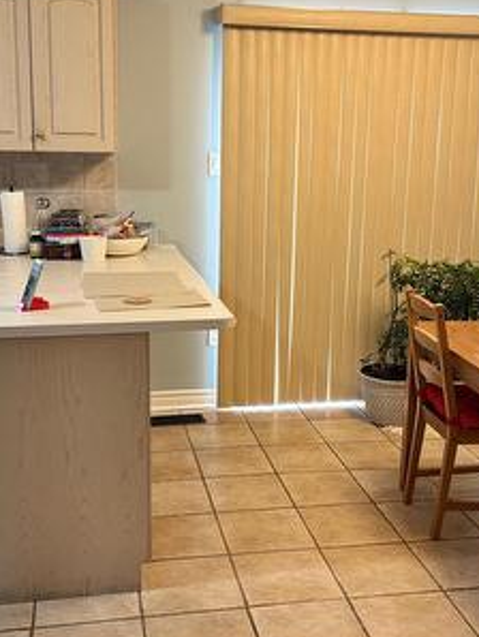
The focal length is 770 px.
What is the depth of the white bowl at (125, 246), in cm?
333.8
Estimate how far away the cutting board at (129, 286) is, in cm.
266.2
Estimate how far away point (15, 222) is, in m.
3.45
